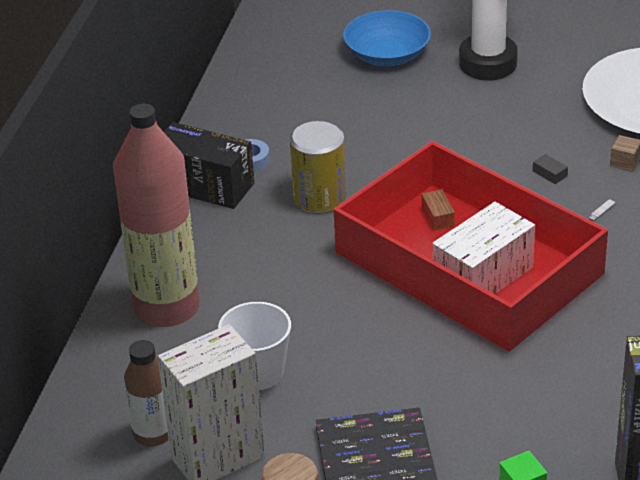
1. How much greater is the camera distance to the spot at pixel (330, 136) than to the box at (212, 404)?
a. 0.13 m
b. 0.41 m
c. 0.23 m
b
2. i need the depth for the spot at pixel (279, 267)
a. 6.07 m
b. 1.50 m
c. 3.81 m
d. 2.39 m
d
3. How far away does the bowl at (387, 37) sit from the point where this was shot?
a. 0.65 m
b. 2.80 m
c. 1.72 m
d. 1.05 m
b
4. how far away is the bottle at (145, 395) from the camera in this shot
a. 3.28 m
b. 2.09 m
b
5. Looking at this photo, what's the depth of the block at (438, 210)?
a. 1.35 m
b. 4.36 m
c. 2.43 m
c
